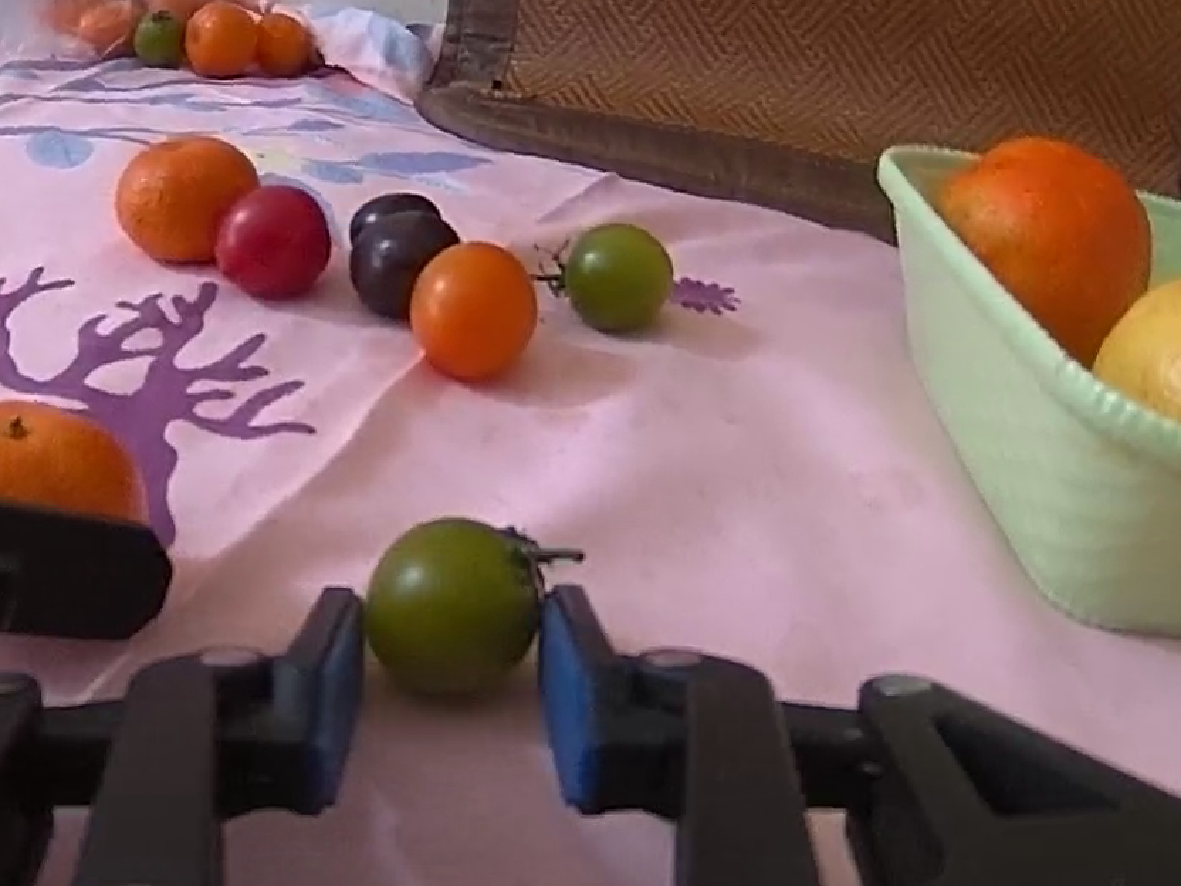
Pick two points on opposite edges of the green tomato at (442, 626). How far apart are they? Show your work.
True size: about 2.7 cm
Edges: (406, 693), (497, 526)
Size in pixels = sqrt((497 - 406)^2 + (693 - 526)^2) = 190 px
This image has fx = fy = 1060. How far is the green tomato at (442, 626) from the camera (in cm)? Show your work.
Depth = focal length * true size / size in pixels = 1060 * 2.7 / 190 = 15.1 cm
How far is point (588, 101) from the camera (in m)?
0.480
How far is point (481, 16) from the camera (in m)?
0.509
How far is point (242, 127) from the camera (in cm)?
41.5
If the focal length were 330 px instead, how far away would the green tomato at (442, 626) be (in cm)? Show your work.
Depth = focal length * true size / size in pixels = 330 * 2.7 / 190 = 4.7 cm
